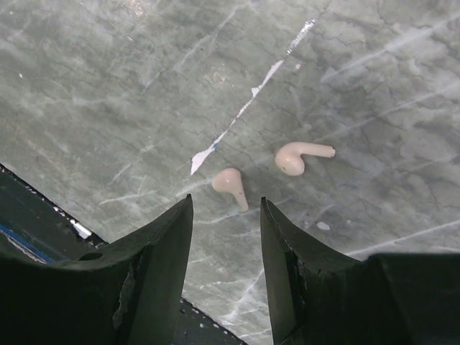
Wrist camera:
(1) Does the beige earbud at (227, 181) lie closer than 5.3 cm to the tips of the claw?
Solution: yep
